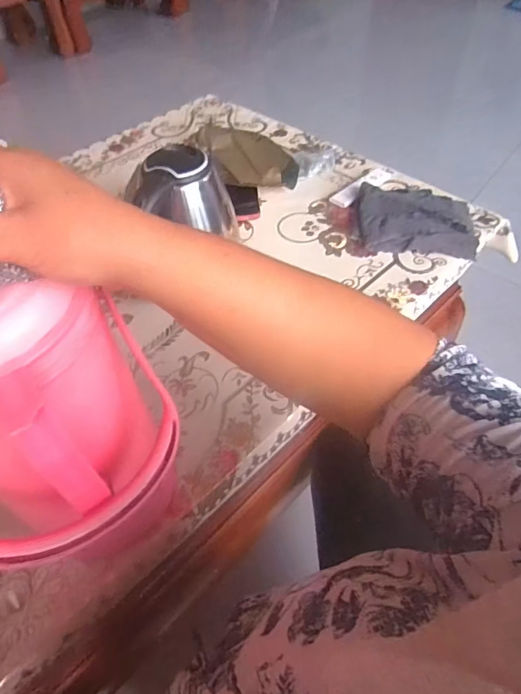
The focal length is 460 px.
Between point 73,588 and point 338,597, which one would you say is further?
point 73,588

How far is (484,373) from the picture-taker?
310mm

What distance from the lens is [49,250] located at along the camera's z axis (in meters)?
0.239

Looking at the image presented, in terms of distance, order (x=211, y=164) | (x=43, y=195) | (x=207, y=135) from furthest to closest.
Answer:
(x=207, y=135), (x=211, y=164), (x=43, y=195)

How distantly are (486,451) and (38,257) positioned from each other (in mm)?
259

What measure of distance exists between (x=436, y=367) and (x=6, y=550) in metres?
0.305

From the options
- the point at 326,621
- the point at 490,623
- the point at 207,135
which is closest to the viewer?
the point at 490,623

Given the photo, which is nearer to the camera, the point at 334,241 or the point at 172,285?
the point at 172,285

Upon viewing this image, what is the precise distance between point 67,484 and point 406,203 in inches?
27.94

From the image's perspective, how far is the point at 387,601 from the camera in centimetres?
27.3

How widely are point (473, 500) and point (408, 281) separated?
52.4cm

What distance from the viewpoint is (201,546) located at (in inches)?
26.29

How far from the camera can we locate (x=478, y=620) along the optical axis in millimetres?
199

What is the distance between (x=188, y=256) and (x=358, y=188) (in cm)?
66.9

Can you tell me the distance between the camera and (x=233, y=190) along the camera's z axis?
0.850 meters

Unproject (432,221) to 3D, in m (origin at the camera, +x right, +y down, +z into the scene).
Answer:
(0.290, -0.211, 0.774)

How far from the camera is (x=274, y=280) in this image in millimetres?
300

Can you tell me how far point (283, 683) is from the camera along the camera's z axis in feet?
0.871

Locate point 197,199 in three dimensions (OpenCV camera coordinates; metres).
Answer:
(-0.086, -0.202, 0.628)

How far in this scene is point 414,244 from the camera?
767mm

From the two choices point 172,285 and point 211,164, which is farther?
point 211,164

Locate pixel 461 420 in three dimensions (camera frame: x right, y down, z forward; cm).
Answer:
(11.9, 4.3, 27.2)

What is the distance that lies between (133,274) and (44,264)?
46mm
